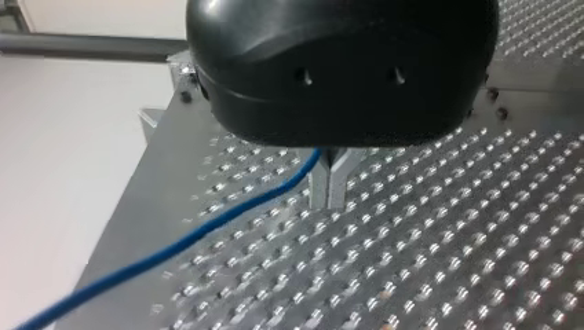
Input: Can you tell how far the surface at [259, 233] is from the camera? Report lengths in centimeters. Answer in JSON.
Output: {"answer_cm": 26.1}
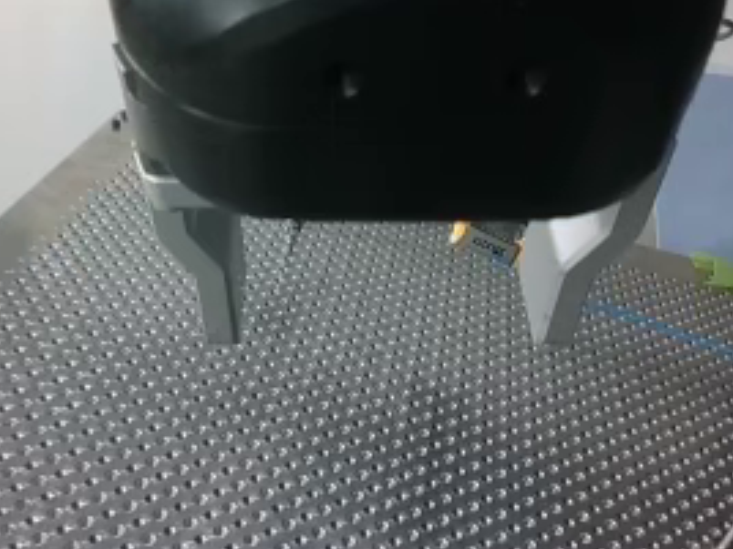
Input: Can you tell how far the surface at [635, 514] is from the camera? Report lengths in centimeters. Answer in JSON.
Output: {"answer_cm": 61.6}
